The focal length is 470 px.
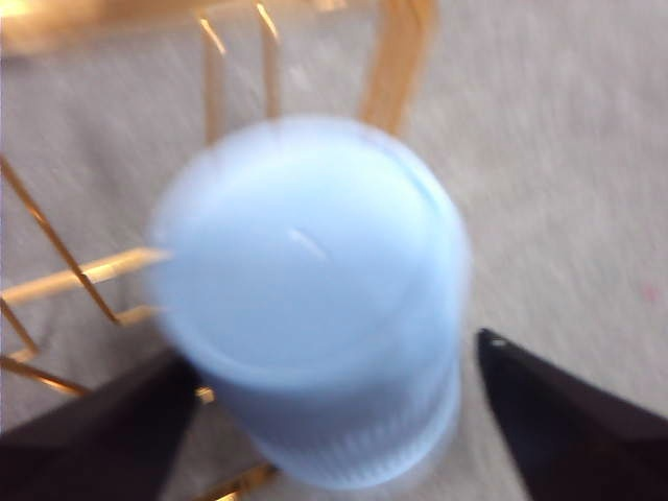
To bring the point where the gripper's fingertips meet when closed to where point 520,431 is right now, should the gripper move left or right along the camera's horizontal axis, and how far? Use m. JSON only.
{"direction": "right", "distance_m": 0.041}

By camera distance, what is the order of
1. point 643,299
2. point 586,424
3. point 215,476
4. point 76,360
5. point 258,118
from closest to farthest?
point 586,424 → point 215,476 → point 76,360 → point 643,299 → point 258,118

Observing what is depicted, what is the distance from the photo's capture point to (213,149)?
30.7 centimetres

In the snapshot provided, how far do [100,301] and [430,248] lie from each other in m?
0.200

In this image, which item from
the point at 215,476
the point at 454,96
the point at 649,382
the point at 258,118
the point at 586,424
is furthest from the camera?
the point at 454,96

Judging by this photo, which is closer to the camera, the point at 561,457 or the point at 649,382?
the point at 561,457

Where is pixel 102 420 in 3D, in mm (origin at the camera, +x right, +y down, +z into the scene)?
(-43, 30, 85)

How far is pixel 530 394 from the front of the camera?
104mm

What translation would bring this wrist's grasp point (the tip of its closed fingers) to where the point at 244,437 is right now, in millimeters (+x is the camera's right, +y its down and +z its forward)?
(-42, 55, 75)

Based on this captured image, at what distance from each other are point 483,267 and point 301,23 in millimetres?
263

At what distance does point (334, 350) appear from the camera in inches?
3.22

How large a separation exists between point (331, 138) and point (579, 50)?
402 millimetres

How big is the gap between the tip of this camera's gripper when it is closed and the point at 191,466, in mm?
112

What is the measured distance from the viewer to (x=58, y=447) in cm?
7.5

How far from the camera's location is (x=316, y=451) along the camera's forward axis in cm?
11.3

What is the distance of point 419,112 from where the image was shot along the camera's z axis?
1.149 feet

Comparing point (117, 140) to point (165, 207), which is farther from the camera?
point (117, 140)

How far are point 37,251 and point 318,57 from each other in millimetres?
243

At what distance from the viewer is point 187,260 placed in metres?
0.087

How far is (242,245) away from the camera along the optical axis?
9.0 centimetres

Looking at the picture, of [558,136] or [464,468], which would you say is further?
[558,136]

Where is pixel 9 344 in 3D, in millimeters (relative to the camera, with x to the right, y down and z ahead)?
(-155, 44, 222)

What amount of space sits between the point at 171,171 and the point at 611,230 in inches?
10.93

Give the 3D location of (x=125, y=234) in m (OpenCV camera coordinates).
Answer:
(-0.119, -0.009, 0.263)

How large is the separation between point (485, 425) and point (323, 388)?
0.167m

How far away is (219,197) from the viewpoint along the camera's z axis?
0.095 metres

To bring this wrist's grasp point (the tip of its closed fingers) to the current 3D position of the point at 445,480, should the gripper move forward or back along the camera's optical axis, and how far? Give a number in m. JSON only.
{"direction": "forward", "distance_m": 0.075}
